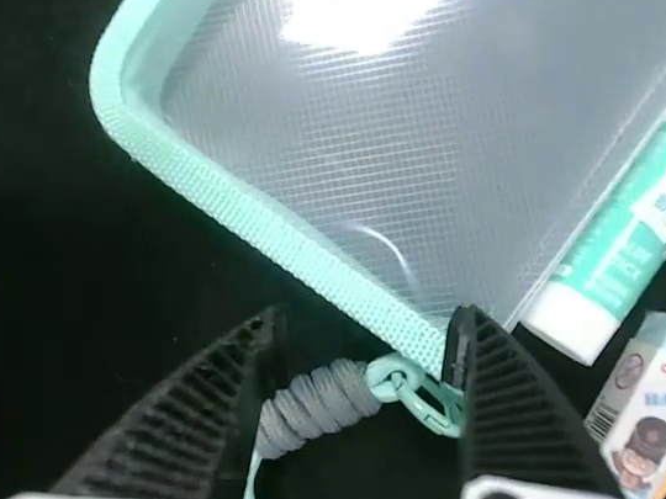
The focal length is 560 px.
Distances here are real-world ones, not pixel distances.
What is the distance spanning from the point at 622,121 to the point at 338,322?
90mm

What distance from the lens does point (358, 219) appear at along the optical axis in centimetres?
14.9

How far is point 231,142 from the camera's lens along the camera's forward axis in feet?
0.50

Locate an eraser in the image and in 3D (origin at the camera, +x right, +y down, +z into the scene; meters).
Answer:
(659, 409), at (0.077, 0.038, 0.132)

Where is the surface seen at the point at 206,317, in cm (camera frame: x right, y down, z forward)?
(-3.4, 1.9, 15.2)

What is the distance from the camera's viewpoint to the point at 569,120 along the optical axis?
14.6cm

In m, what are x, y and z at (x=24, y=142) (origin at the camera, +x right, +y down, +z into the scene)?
(-0.086, -0.030, 0.157)

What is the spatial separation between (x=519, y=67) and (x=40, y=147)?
5.17 inches

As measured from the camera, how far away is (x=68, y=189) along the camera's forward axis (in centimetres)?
15.6

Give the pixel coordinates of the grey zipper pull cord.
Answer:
(308, 407)

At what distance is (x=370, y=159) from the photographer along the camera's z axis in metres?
0.15

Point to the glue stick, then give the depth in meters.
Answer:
[628,242], 0.138 meters

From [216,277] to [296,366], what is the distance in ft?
0.11

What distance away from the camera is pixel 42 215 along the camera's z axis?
0.512 ft

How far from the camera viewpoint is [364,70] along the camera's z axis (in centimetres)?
14.9

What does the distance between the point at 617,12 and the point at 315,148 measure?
0.09 metres

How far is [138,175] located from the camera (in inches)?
6.07
